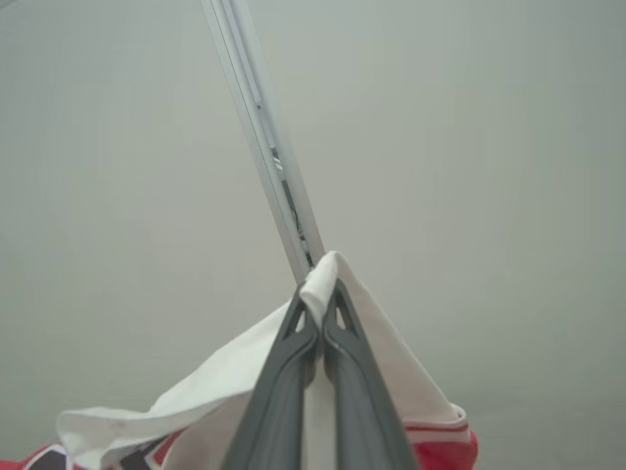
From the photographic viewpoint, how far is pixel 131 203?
68.4cm

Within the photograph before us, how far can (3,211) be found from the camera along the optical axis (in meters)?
0.724

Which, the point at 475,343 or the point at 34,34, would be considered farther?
the point at 34,34

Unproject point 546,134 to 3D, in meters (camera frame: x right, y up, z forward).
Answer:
(0.414, 0.178, 0.572)

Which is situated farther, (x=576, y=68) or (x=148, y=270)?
(x=148, y=270)

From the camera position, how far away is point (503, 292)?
1.987ft

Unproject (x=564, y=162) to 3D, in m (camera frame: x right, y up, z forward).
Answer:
(0.449, 0.129, 0.571)

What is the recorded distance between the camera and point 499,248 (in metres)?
0.600

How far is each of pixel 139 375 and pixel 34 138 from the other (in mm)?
566

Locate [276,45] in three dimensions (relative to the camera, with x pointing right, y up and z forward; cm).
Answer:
(-6.9, 35.2, 62.7)

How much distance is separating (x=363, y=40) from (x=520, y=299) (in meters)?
0.566

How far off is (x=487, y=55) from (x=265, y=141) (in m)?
0.426

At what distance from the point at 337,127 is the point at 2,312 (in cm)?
89.1

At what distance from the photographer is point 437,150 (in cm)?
60.2

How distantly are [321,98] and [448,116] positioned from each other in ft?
0.767

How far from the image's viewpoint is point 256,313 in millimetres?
670

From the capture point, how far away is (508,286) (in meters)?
0.603

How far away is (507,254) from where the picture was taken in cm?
59.9

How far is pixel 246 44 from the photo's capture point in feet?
2.062

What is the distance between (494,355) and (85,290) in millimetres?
888

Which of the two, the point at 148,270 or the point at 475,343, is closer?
the point at 475,343
